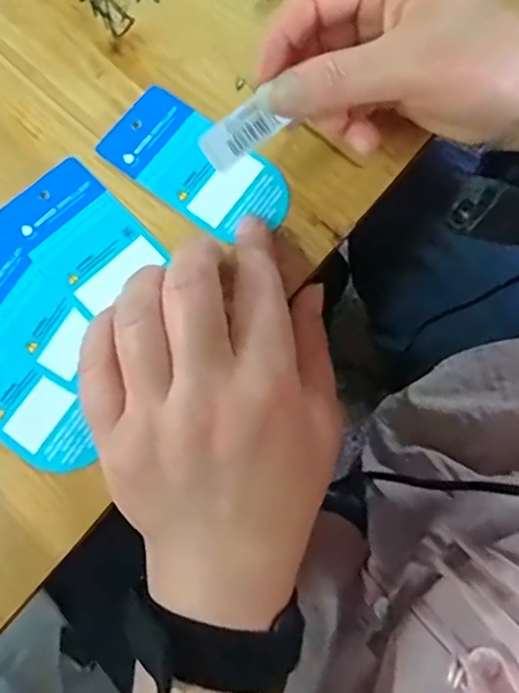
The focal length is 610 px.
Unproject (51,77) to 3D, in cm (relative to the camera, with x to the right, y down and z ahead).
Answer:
(-10.7, -13.7, 28.9)

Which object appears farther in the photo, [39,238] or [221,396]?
[39,238]

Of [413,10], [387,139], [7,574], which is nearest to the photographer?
[413,10]

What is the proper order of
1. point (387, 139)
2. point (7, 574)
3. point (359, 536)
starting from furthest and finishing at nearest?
point (359, 536), point (387, 139), point (7, 574)

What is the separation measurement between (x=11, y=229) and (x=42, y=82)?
0.080 meters

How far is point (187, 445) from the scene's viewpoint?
0.232m

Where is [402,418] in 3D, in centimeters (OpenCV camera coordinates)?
(11.4, 5.3, 51.7)

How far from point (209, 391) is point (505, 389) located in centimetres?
32.4

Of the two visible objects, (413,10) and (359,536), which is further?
(359,536)

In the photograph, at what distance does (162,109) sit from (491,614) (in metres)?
0.266

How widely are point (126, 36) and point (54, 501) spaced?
224mm

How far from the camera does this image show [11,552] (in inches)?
10.30

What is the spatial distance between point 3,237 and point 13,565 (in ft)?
0.449

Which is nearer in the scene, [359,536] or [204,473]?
[204,473]

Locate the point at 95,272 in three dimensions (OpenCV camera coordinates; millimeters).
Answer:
(-75, -35, 275)

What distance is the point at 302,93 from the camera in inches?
9.36

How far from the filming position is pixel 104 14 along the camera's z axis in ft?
0.968

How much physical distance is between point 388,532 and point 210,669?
0.240m

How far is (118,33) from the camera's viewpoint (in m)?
0.294

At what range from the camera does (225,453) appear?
9.21 inches

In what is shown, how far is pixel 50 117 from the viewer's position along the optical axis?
28.5 centimetres

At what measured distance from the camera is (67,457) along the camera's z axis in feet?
0.870

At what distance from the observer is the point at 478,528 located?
399mm
